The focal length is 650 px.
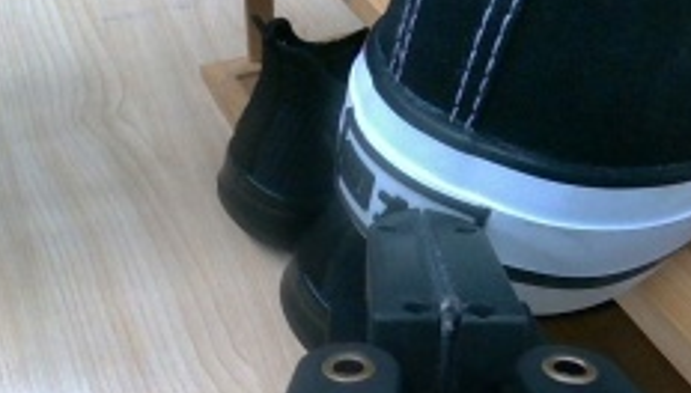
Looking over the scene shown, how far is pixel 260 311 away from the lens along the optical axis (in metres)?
0.36

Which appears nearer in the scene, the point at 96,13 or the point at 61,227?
the point at 61,227

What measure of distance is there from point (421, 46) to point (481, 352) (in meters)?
0.08

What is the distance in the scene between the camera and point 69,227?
0.39m

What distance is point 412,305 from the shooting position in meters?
0.08

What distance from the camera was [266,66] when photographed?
0.32 meters

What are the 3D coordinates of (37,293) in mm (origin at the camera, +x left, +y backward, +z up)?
(170, -356, -54)

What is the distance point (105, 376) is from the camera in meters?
0.32

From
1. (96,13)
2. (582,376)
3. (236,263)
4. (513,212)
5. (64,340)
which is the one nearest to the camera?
(582,376)

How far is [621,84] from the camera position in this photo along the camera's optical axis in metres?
0.13

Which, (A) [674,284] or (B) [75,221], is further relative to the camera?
(B) [75,221]

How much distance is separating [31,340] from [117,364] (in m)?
0.05

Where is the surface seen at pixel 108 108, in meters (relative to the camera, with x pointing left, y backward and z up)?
(0.166, -0.462, 0.061)

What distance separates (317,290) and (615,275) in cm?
18.2

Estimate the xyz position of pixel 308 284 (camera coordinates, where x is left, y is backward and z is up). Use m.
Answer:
(0.018, -0.308, -0.042)

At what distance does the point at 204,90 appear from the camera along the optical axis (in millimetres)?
482

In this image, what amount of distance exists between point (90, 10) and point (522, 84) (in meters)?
0.49

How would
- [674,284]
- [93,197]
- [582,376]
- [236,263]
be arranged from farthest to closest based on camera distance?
[93,197], [236,263], [674,284], [582,376]

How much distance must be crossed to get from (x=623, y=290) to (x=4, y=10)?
1.783 ft

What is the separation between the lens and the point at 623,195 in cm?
13.7

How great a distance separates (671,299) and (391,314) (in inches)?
3.86

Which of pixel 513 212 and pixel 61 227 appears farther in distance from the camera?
pixel 61 227

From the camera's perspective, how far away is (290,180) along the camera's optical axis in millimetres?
340
